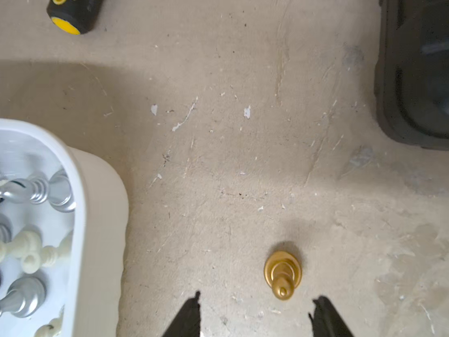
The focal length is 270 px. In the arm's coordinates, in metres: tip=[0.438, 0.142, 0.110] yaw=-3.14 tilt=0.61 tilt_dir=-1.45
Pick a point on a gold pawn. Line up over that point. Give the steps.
Gold pawn: at (282, 265)
Where the gripper would land: (267, 259)
Offset right in the picture: about 0.010 m
Offset up in the picture: about -0.002 m
Picture right, in the arm's axes = (cos(yaw), sin(yaw)) = (cos(-3.14), sin(-3.14)) = (-1.000, -0.002)
Picture up, in the arm's axes = (-sin(yaw), cos(yaw)) = (0.002, -1.000)
Move = offset right * picture right + offset up * picture up = 0.010 * (-1.000, -0.002) + (-0.002) * (0.002, -1.000) = (-0.010, 0.002) m
Target = tip + move = (0.438, 0.142) + (-0.010, 0.002) = (0.428, 0.144) m
Distance to move = sqrt((-0.010)^2 + 0.002^2) = 0.010 m
Lined up before the move (within 0.02 m)? 0.010 < 0.02, so yes
